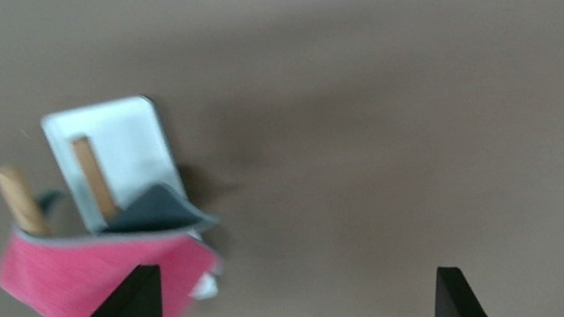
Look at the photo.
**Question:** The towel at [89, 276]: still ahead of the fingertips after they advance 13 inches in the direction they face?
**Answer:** nope

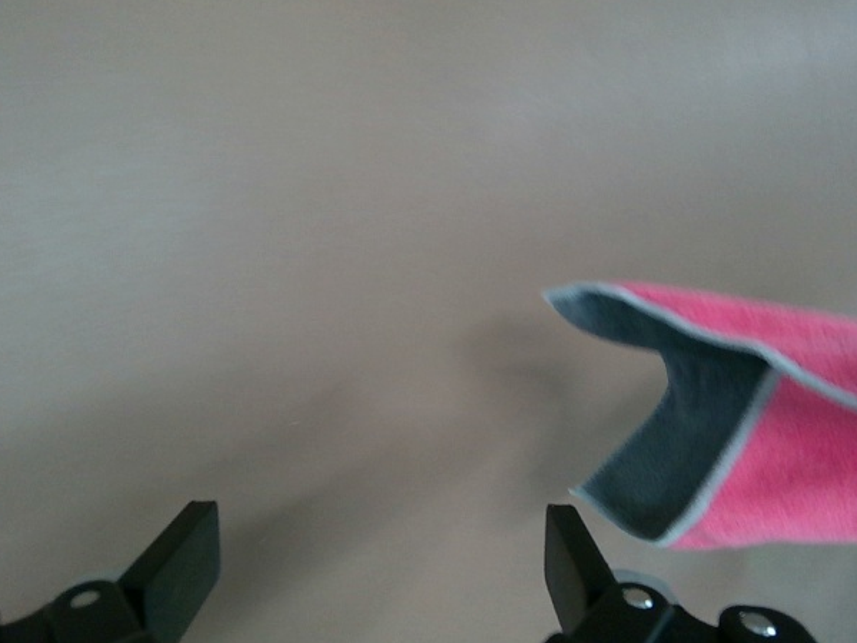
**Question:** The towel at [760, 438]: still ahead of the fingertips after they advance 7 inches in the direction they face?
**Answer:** nope

